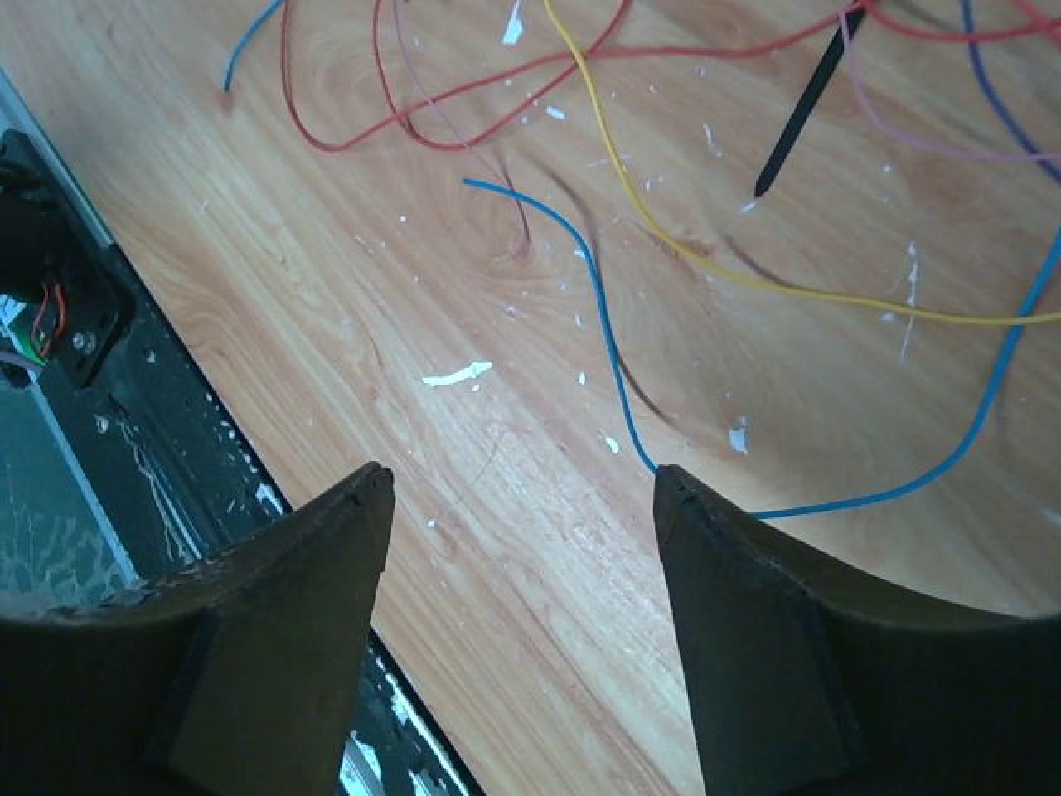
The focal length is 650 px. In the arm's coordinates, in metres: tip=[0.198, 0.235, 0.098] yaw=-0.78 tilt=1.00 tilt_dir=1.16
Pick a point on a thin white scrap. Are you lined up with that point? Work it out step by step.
Thin white scrap: pixel (476, 368)
Spot straight below the gripper: (629, 458)
Error right in the image ≈ -0.064 m
Error up in the image ≈ 0.034 m
Image right, in the arm's axes = (cos(yaw), sin(yaw)) = (cos(-0.78), sin(-0.78)) = (0.711, -0.703)
Image up, in the arm's axes = (-sin(yaw), cos(yaw)) = (0.703, 0.711)
Move = error right · image right + error up · image up = -0.064 · (0.711, -0.703) + 0.034 · (0.703, 0.711) = (-0.022, 0.069) m
New position = tip + move = (0.198, 0.235) + (-0.022, 0.069) = (0.176, 0.304) m
Distance to move = √((-0.022)² + 0.069²) = 0.072 m
Lined up (within 0.02 m)? 0.072 ≥ 0.02, so no
